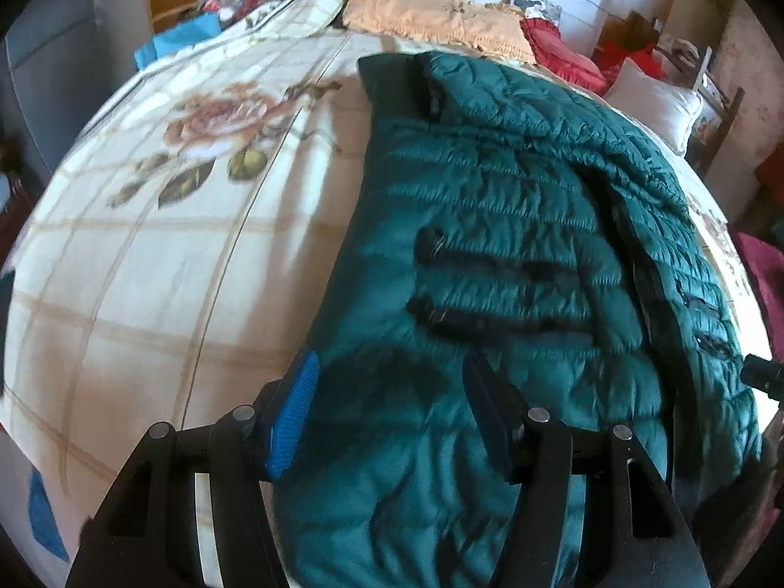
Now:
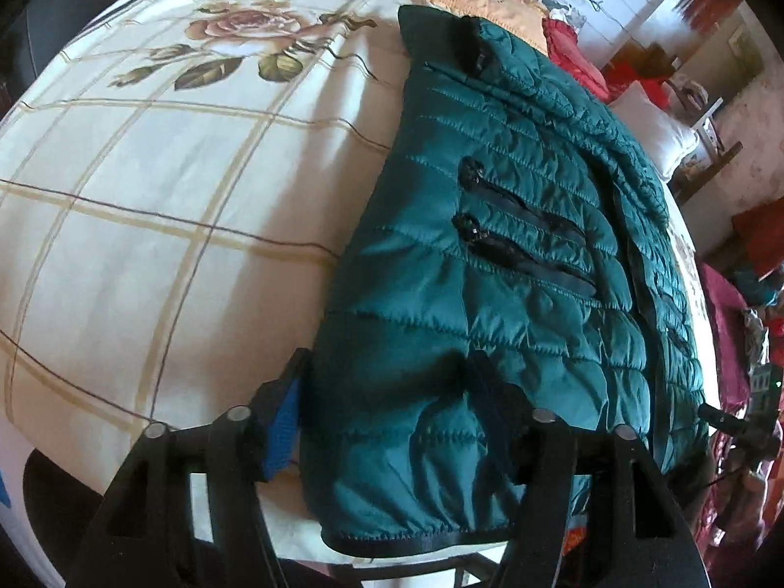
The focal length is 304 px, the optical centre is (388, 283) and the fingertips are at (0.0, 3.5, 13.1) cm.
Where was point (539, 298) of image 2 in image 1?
[511, 371]
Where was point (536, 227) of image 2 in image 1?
[515, 282]
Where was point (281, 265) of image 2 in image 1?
[257, 375]
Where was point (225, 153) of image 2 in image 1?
[205, 270]
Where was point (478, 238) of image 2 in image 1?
[436, 321]
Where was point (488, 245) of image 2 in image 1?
[449, 325]
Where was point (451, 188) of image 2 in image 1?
[404, 272]
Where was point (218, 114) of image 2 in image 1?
[195, 228]
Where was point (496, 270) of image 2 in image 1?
[459, 351]
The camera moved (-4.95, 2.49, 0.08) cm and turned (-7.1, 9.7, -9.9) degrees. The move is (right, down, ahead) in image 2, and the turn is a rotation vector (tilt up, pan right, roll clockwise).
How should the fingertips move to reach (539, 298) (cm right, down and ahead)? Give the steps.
Same point in image 1: (511, 371)
Lens distortion: small
With the camera's turn undone = (511, 371) rotated by (7.1, -9.7, 9.9) degrees = (440, 342)
Disparity in x = 440 − 539 = -99 px
Pixels from centre = 440 − 388 = 52 px
Depth = (focal length × move right − pixels from centre × move ahead) ÷ disparity = (304 × (-4.95) − 52 × 0.08) ÷ (-99) = (-1504.8 − 4.16) ÷ (-99) = -1508.96 ÷ (-99) = 15.2 cm
Right of the camera ≈ 8.3 cm
Down from the camera ≈ 0.8 cm
Offset = (right, down, depth) − fingertips = (8.3, 0.8, 15.2) − (0.0, 3.5, 13.1) = (8.3, -2.7, 2.1) cm
Would closing now pinch that exact spot? no
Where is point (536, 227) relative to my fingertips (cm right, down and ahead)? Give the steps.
Same point in image 1: (515, 282)
Lens distortion: too large to triangulate
Estimated depth ≈ 16.9 cm
Right of the camera ≈ 9.1 cm
Down from the camera ≈ -3.4 cm
Offset = (right, down, depth) − fingertips = (9.1, -3.4, 16.9) − (0.0, 3.5, 13.1) = (9.1, -6.9, 3.8) cm
Would closing now pinch that exact spot? no
